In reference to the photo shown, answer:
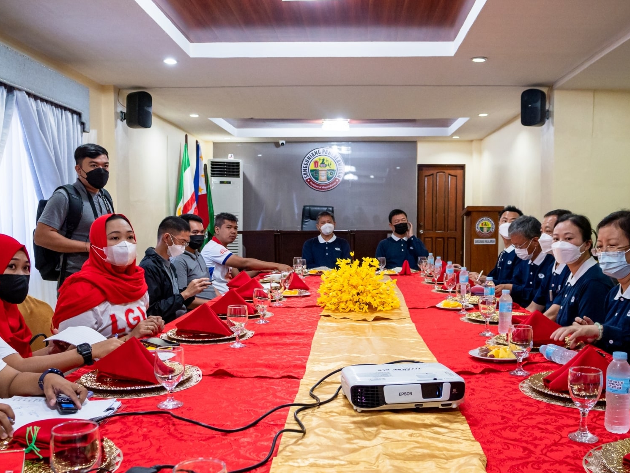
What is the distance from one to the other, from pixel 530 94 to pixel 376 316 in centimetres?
410

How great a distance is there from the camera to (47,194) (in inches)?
195

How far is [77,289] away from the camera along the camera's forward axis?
7.95 ft

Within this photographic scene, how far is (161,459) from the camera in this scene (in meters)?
1.09

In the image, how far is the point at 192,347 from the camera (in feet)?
6.82

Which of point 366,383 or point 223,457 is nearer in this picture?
point 223,457

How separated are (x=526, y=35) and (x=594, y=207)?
2.45 metres

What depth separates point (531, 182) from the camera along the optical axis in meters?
6.68

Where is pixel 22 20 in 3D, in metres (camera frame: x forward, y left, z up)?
(4.13, 2.07, 1.53)

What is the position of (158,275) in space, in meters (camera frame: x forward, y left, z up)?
(3.40, 0.95, -0.24)

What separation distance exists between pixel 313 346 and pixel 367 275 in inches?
32.7

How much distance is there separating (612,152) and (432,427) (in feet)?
18.1

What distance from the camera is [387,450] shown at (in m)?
1.11

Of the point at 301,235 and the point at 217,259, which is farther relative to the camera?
the point at 301,235

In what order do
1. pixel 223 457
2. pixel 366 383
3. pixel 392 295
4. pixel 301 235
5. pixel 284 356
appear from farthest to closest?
pixel 301 235 > pixel 392 295 > pixel 284 356 > pixel 366 383 > pixel 223 457

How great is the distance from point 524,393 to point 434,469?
0.54 meters

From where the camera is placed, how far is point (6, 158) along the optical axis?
4.64 m

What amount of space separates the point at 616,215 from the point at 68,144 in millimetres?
4774

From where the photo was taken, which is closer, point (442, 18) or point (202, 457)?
point (202, 457)

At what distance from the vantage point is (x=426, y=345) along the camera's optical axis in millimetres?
2054

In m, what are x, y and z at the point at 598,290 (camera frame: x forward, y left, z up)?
(2.32, -1.25, -0.24)

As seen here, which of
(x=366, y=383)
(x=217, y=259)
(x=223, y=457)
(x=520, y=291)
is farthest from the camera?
(x=217, y=259)

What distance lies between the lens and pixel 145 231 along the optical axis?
7107 millimetres
